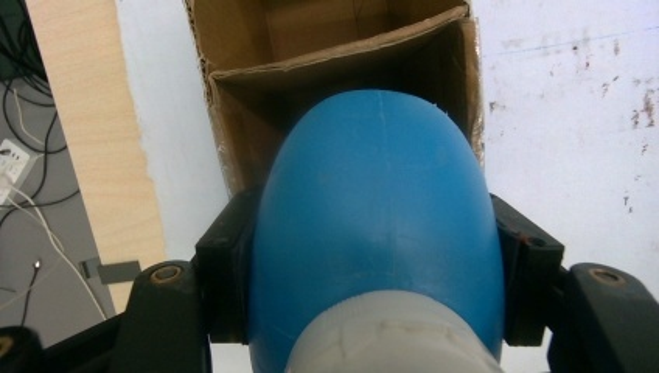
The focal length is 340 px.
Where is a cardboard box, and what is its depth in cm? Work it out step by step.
Location: (411, 42)
Opposite edges: (207, 97), (475, 54)
Size in pixels = sqrt((475 - 207)^2 + (97 - 54)^2) = 271 px
Real size: about 10.1 cm
Depth = focal length * real size / size in pixels = 340 * 10.1 / 271 = 12.7 cm
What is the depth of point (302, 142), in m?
0.084
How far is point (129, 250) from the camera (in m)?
0.348
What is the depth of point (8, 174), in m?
1.054
